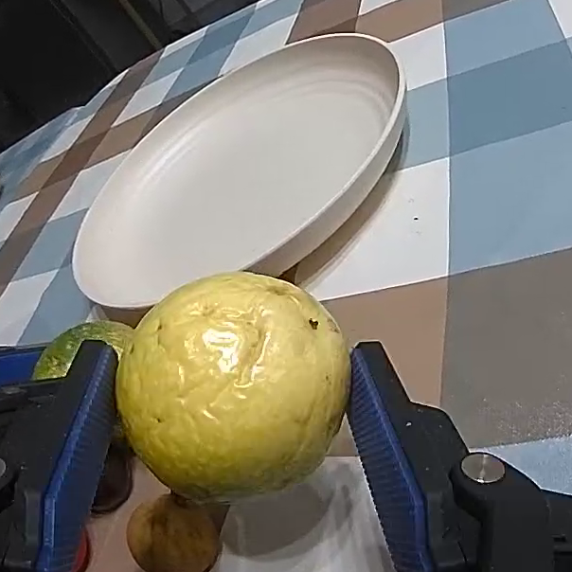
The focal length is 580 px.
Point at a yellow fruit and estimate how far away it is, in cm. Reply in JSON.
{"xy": [232, 387], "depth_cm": 9.9}
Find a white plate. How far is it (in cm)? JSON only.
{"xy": [248, 178], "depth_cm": 30.9}
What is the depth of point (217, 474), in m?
0.098
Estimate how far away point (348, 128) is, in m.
0.285
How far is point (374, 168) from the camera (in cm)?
21.7
